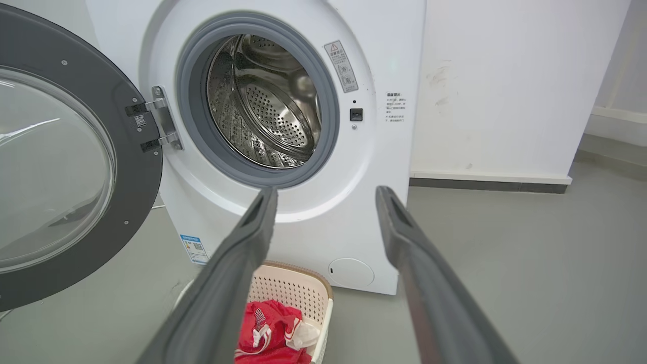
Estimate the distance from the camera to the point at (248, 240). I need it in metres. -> 0.084 m
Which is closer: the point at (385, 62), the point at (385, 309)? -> The point at (385, 62)
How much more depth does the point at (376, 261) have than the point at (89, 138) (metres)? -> 0.164 m
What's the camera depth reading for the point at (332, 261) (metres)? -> 0.617 m
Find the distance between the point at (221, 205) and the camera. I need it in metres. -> 0.616 m
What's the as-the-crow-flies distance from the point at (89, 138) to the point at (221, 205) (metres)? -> 0.283 m
